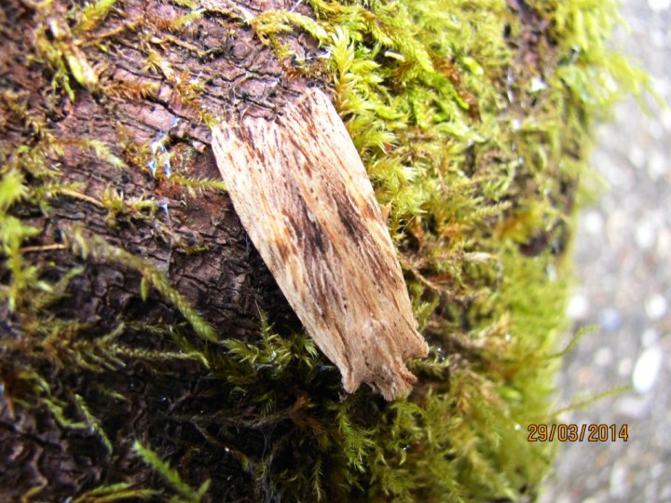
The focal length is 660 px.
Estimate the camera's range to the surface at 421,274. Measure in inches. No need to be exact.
2 inches.
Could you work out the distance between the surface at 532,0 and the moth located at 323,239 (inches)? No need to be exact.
1 inch.
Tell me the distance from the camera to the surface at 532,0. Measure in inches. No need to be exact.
2 inches.
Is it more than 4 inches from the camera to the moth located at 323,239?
No.
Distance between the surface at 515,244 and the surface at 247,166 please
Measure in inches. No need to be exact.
1 inch.
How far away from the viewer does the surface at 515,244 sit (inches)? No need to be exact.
2 inches.
